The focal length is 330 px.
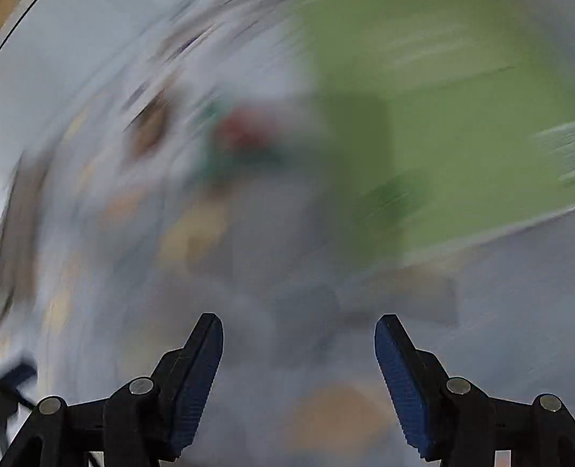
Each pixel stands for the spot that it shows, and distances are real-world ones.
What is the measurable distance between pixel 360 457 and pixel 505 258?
0.113 meters

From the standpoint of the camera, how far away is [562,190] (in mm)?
118

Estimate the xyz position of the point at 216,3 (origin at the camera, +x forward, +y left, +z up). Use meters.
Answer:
(0.299, 0.082, 0.260)

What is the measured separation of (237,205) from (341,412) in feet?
0.417

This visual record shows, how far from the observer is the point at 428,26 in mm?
173

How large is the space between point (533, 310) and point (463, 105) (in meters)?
0.111

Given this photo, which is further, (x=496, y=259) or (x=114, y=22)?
(x=114, y=22)

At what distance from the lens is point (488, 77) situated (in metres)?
0.148

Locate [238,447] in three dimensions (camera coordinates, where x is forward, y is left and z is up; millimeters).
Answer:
(149, 27, -116)

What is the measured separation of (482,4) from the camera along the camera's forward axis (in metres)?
0.161

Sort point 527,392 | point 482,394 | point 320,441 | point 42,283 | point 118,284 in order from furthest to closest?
point 42,283 > point 118,284 > point 320,441 > point 527,392 > point 482,394

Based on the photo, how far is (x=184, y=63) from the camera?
27.3cm

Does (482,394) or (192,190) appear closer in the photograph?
(482,394)

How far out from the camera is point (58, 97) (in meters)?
0.406

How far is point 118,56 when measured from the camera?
37.4 centimetres

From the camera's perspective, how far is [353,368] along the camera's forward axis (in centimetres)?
14.0

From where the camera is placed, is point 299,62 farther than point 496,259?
Yes

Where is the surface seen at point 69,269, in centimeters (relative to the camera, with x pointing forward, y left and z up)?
(25.8, 20.5, -3.4)

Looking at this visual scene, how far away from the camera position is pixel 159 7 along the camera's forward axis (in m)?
0.349

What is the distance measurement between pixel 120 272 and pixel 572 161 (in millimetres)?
296

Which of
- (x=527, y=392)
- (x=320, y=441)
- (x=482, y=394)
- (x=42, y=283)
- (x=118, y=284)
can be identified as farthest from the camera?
(x=42, y=283)

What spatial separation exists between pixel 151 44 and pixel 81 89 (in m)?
0.166

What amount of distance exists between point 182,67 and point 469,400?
32.1cm
